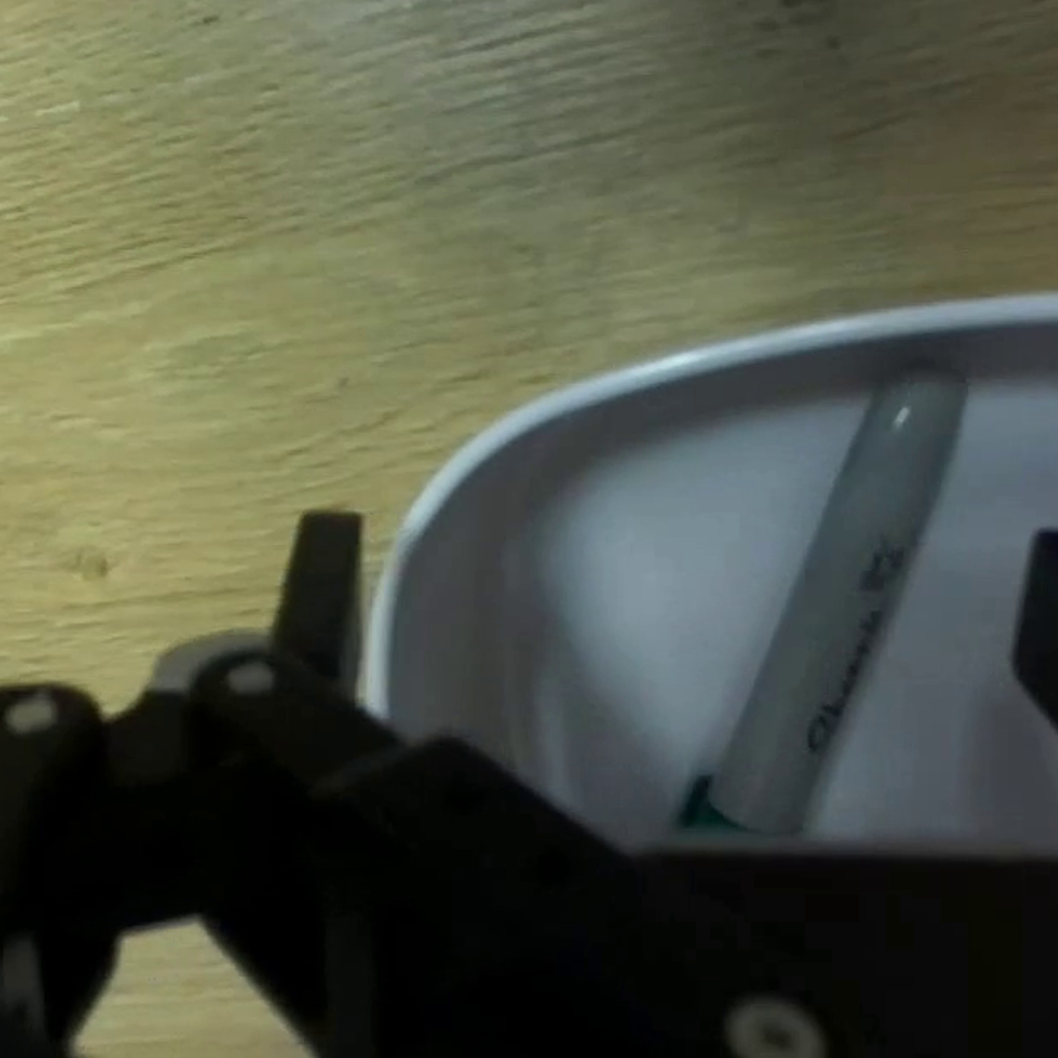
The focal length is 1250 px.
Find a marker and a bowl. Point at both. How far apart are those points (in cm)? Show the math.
Marker: at (849, 598), depth ≈ 22.1 cm
Bowl: at (644, 551), depth ≈ 23.3 cm
Offset across the image ≈ 3.5 cm
Depth offset = 23.3 − 22.1 = 1.2 cm
Total distance = √(offset across the image² + depth offset²) = √(3.5² + 1.2²) = 3.7 cm
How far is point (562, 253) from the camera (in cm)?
23.5
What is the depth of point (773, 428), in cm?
22.4
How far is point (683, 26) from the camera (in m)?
0.222
